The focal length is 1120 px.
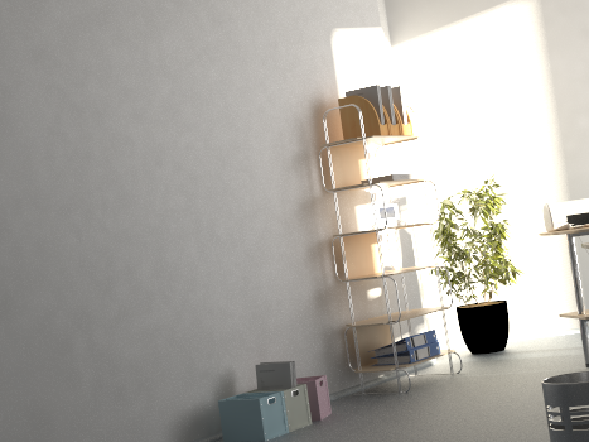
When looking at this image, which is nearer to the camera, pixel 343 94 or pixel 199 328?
pixel 199 328

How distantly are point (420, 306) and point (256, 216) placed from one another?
1647 mm

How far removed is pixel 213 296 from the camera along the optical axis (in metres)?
5.42

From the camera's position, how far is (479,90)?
7.71m

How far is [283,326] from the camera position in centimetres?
583

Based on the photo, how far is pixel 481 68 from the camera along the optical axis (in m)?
7.71

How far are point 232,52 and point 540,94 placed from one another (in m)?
2.73

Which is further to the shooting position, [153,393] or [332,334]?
[332,334]

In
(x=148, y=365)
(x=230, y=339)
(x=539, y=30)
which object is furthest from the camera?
(x=539, y=30)

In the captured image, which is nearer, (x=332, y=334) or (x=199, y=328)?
(x=199, y=328)

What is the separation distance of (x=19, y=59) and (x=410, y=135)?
245 centimetres

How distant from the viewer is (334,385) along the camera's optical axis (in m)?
6.13

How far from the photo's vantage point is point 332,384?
612 centimetres

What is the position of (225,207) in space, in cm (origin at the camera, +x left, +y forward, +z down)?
(35, 558, -7)

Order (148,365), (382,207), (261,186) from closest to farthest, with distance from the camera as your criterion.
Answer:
(148,365)
(261,186)
(382,207)

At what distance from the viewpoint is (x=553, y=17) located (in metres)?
7.63

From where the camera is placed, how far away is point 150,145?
5204 mm

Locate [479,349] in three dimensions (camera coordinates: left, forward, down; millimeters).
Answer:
(-1182, 7134, 816)

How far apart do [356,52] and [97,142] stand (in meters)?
2.30

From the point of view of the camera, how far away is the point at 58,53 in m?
4.81

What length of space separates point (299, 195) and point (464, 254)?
1555 millimetres

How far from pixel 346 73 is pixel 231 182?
1.35m

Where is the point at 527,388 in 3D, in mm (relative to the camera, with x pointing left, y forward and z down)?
(-1147, 5498, 821)
